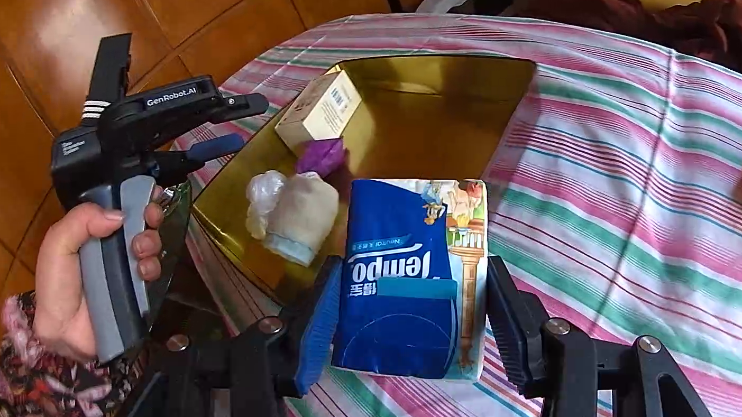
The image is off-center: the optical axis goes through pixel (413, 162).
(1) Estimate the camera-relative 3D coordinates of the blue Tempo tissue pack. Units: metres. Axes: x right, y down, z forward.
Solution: (0.001, 0.028, 0.107)
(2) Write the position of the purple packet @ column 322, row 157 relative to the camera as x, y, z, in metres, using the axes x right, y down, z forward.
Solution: (-0.084, -0.019, 0.295)
